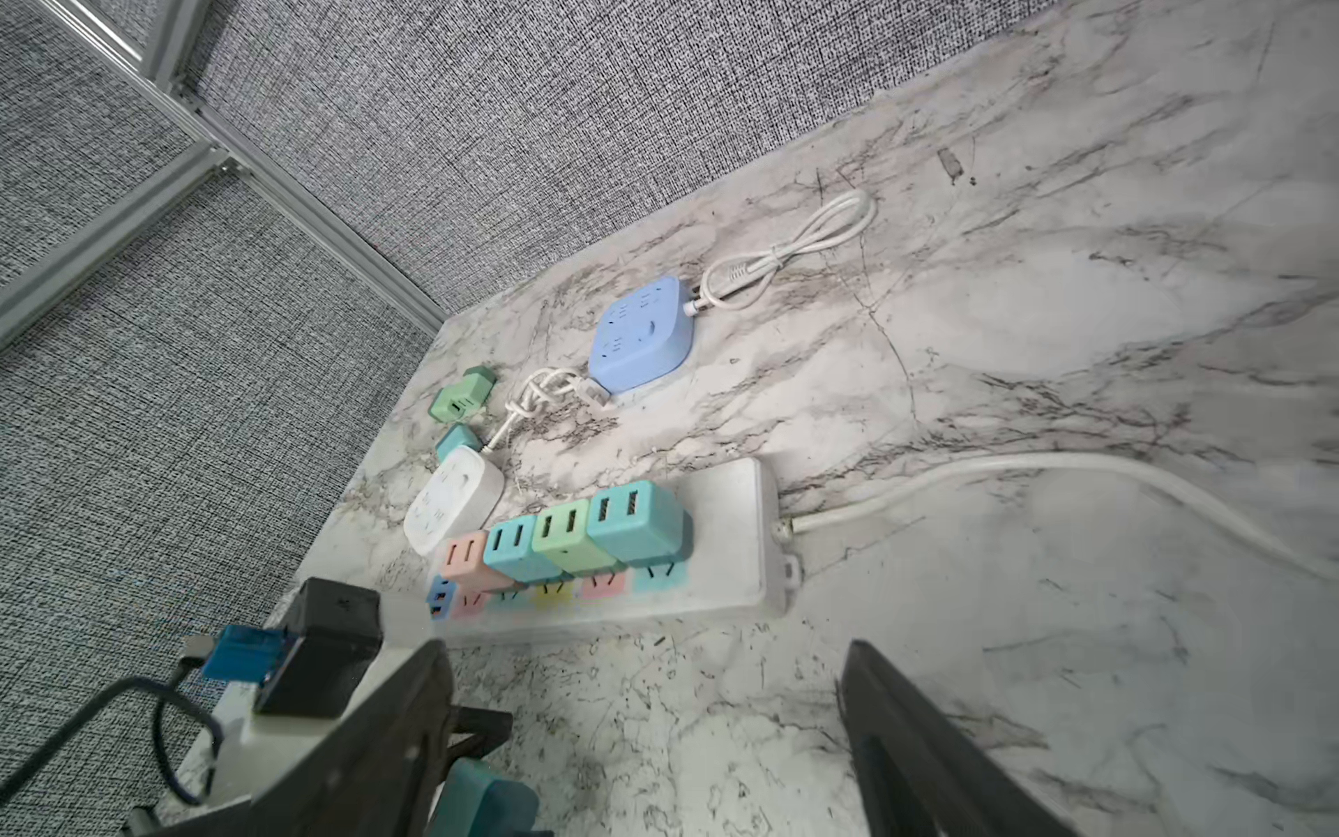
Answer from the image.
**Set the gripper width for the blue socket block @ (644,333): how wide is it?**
103 millimeters

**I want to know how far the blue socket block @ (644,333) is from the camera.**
411 millimeters

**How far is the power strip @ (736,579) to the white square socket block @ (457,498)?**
317 millimeters

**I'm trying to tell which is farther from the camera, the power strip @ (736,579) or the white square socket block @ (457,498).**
The white square socket block

